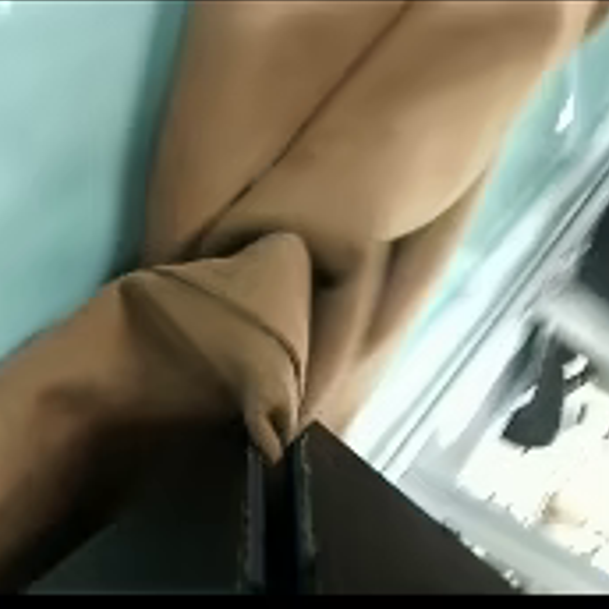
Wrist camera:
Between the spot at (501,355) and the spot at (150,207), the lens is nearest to the spot at (150,207).
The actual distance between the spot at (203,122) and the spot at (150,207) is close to 2.5 cm.
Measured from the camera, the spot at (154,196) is 19.9 cm away.
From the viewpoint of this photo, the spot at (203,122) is 18.9 cm away.
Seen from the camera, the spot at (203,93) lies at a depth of 18.8 cm.
